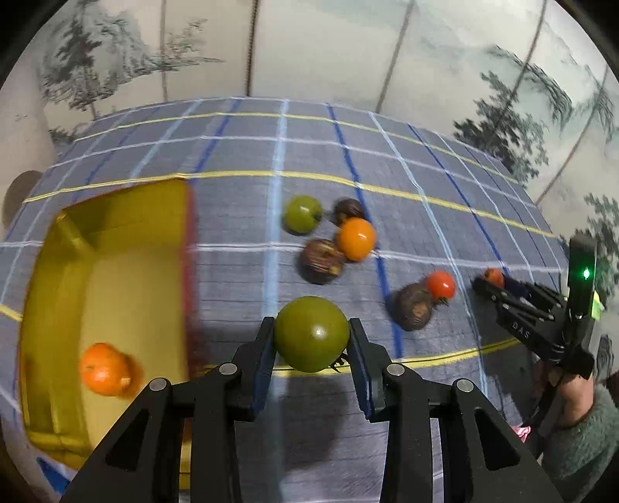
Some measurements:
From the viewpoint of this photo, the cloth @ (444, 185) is 13.6 inches away.
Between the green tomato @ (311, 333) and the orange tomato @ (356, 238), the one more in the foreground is the green tomato.
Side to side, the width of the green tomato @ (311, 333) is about 1.3 inches.
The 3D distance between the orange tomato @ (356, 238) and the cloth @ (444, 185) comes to 10.3 inches.
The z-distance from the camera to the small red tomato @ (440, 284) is 7.6 inches.
